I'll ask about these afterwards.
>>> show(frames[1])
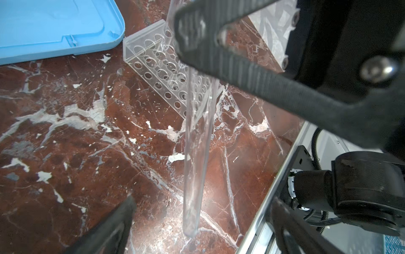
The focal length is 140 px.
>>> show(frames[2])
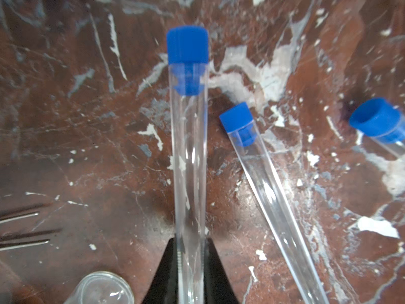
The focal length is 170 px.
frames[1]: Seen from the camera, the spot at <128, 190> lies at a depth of 16 centimetres.
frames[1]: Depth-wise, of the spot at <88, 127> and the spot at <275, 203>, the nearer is the spot at <275, 203>.
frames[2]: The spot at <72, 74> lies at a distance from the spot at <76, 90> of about 1 centimetre.
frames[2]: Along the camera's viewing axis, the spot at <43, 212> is 11 centimetres out.
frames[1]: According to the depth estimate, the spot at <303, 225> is 7 centimetres from the camera.
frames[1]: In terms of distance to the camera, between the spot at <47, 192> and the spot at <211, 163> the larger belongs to the spot at <211, 163>.
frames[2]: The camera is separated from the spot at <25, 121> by 10 centimetres.
